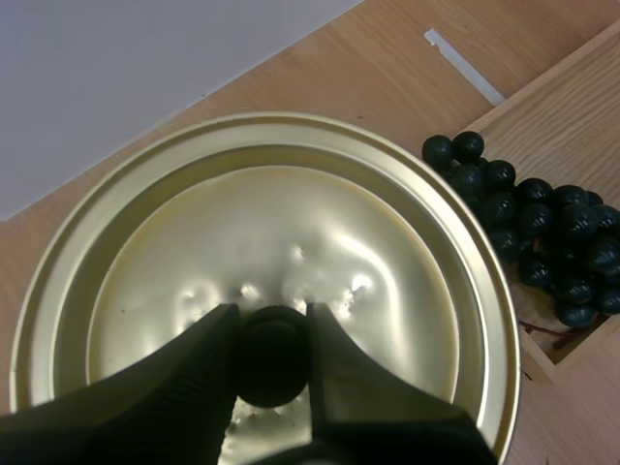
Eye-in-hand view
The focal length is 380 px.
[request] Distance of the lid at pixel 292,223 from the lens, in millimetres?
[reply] 154
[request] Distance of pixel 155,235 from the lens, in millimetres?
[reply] 151
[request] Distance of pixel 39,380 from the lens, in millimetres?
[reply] 132
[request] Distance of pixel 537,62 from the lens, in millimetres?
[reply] 313
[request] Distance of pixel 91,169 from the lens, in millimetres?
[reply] 281
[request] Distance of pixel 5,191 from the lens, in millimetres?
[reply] 264
